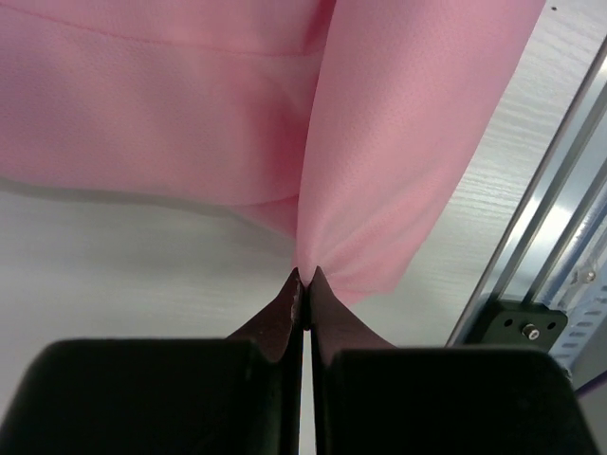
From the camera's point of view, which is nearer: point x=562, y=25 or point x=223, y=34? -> Point x=223, y=34.
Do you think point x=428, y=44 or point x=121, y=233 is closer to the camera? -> Point x=428, y=44.
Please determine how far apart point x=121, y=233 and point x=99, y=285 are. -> 30 mm.
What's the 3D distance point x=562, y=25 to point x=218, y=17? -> 158 mm.
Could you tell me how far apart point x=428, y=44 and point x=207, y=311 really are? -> 159 mm.
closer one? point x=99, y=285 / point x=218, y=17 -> Point x=218, y=17.
